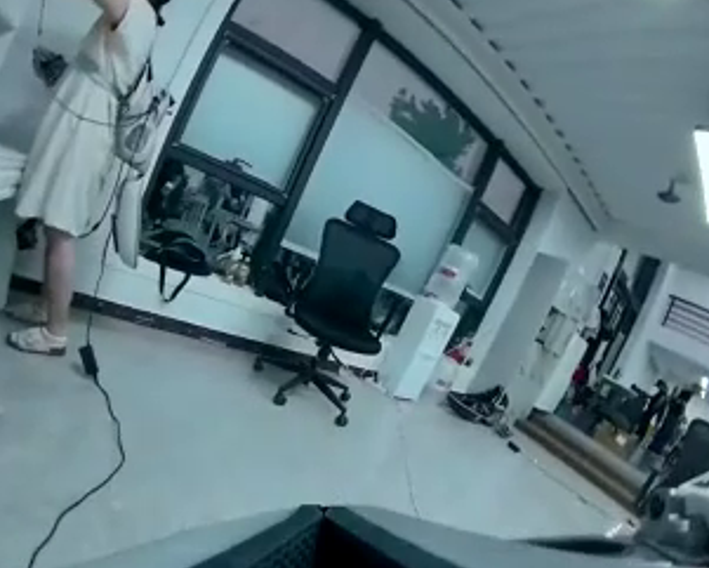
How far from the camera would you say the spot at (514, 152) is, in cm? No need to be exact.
About 365cm.
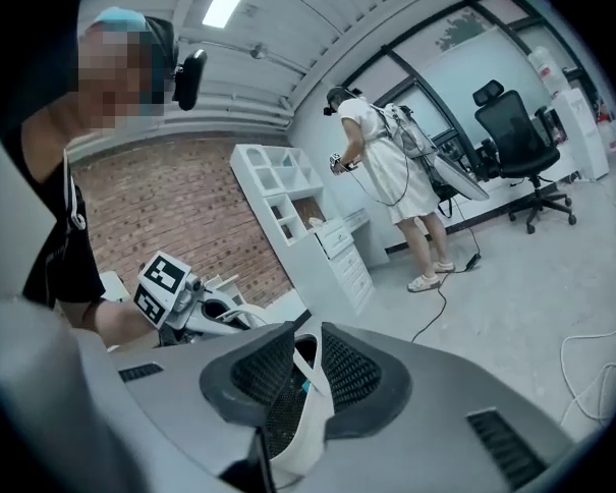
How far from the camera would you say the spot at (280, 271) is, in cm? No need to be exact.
About 161cm.
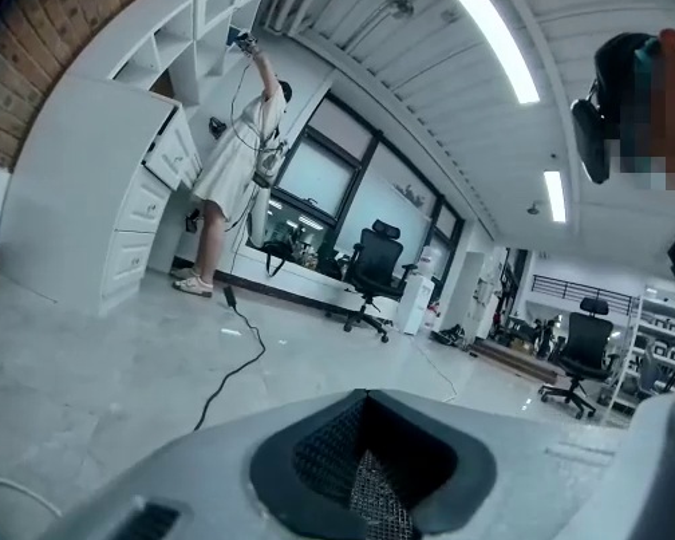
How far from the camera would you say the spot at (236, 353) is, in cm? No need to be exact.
About 73cm.
